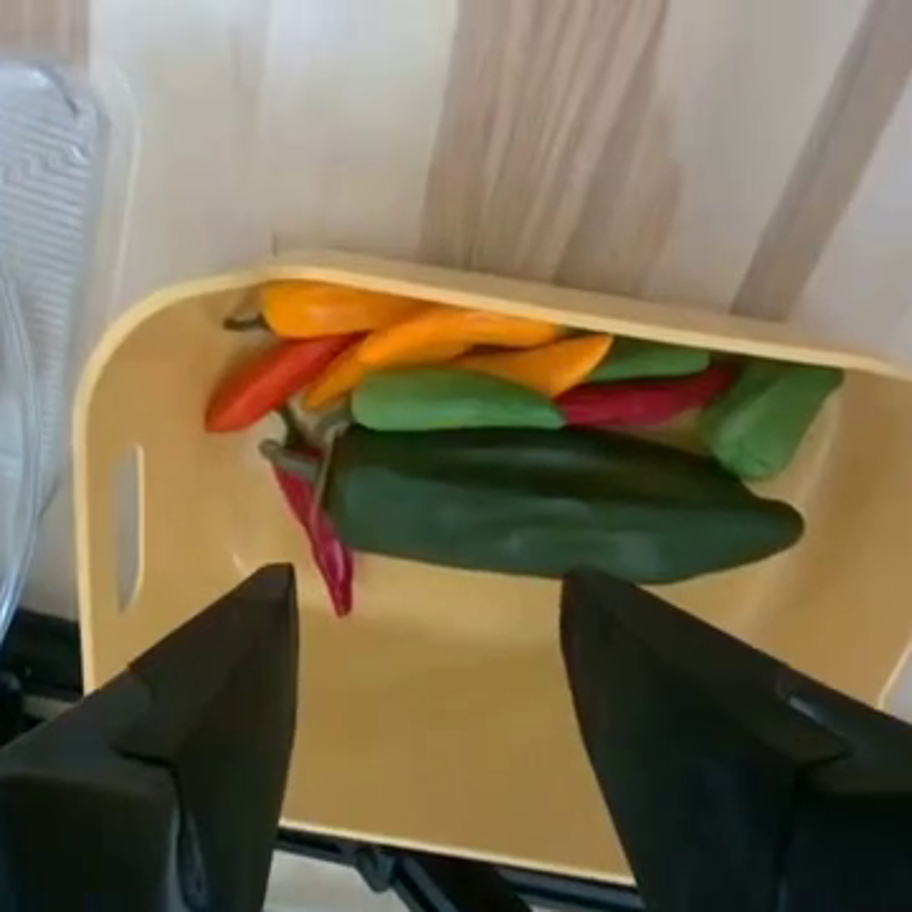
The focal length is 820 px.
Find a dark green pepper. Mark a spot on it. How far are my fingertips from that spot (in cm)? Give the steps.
Where the fingertips would meet: pixel (431, 608), depth ≈ 11.0 cm
Dark green pepper: pixel (507, 502), depth ≈ 21.6 cm
Ahead = object depth - fingertip depth = 21.6 - 11.0 = 10.6 cm
Right of the fingertips ≈ 3.0 cm
Down from the fingertips ≈ -0.9 cm
Distance = √(ahead² + right² + down²) = √(10.6² + 3.0² + (-0.9)²) = 11.1 cm
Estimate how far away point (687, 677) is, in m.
0.074
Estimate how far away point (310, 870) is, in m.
0.338
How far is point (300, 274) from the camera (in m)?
0.170
